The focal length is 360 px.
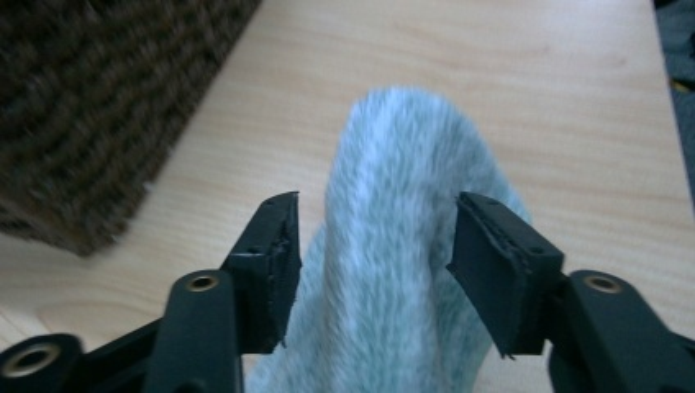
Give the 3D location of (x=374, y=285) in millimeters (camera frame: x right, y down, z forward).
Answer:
(7, 24, 97)

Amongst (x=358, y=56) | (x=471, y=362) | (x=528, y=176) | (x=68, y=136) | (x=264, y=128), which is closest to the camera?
(x=471, y=362)

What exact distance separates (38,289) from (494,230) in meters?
0.194

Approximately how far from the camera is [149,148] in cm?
18.0

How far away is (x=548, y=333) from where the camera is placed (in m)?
0.070

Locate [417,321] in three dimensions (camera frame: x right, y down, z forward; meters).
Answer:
(0.019, 0.033, 0.094)

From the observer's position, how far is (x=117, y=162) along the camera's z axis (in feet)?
0.537

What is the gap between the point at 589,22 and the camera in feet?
0.757

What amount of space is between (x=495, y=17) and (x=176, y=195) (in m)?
0.230

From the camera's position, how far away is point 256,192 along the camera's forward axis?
0.180 metres

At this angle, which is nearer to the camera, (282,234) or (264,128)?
(282,234)

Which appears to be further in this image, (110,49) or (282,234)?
(110,49)

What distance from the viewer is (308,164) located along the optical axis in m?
0.187

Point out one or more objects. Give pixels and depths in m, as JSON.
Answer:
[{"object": "pale grey cloth", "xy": [394, 246], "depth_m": 0.099}, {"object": "wicker basket", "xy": [99, 105], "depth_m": 0.149}]

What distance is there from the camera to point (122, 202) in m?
0.170

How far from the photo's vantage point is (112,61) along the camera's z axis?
151 mm

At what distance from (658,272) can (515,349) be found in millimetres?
125

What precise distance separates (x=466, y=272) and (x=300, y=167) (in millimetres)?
115
